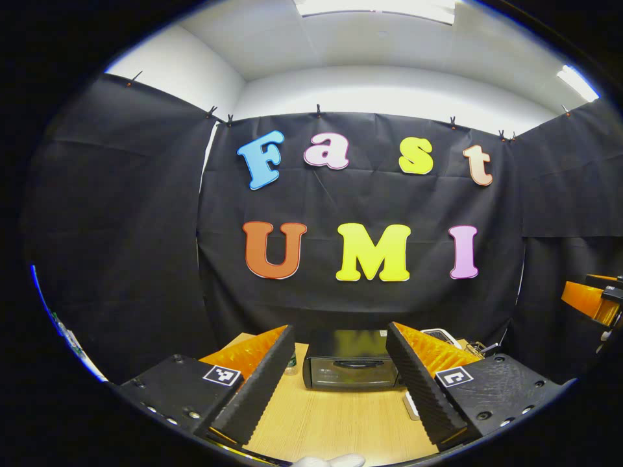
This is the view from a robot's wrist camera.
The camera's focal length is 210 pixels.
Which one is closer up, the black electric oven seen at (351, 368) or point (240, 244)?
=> the black electric oven seen at (351, 368)
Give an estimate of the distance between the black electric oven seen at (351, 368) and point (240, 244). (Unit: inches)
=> 30.4 inches
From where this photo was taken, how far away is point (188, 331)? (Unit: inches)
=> 31.2 inches
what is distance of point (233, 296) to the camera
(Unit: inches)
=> 36.8 inches
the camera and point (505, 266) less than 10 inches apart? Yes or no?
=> no
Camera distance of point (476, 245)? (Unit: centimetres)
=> 74.1 centimetres
